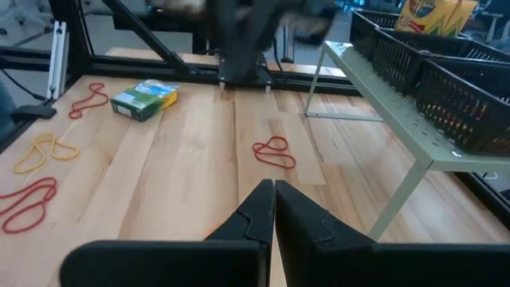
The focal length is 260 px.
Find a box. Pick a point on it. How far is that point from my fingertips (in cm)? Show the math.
Where the fingertips would meet: at (278, 189), depth ≈ 10.9 cm
Box: at (146, 99), depth ≈ 47.0 cm
Ahead = object depth - fingertip depth = 47.0 - 10.9 = 36.1 cm
Right of the fingertips ≈ -20.5 cm
Down from the fingertips ≈ -10.3 cm
Straight-line distance = √(ahead² + right² + down²) = √(36.1² + (-20.5)² + (-10.3)²) = 42.8 cm
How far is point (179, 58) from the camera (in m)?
0.586
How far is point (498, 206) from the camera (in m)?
0.384
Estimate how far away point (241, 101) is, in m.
0.562
